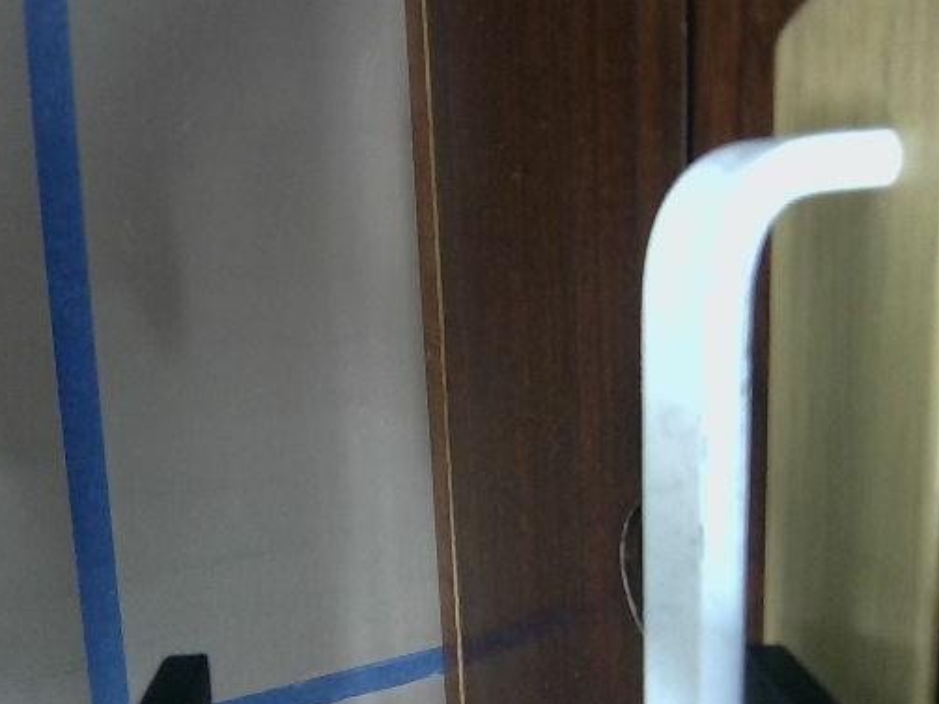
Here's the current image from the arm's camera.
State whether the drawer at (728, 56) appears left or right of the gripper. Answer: Going by the photo, right.
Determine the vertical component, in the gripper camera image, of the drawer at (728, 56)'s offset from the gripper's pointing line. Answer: Just 108 mm up.
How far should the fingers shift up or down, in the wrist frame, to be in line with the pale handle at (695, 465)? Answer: Roughly 49 mm up.
